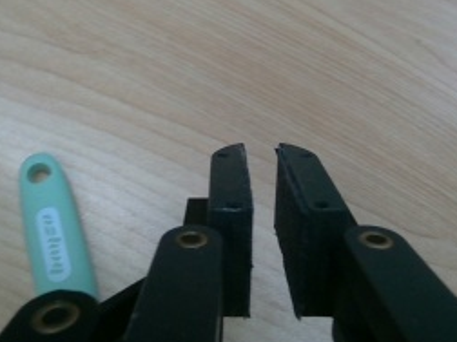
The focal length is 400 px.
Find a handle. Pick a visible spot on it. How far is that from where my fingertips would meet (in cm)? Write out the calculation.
Where the fingertips would meet: pixel (258, 174), depth ≈ 11.2 cm
Handle: pixel (55, 228), depth ≈ 12.9 cm
Forward = object depth − fingertip depth = 12.9 − 11.2 = 1.7 cm
Right of the fingertips ≈ -6.5 cm
Down from the fingertips ≈ 1.9 cm
Straight-line distance = √(forward² + right² + down²) = √(1.7² + (-6.5)² + 1.9²) = 7.0 cm
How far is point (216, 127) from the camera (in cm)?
16.1
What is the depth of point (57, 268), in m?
0.123
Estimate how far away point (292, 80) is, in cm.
17.6
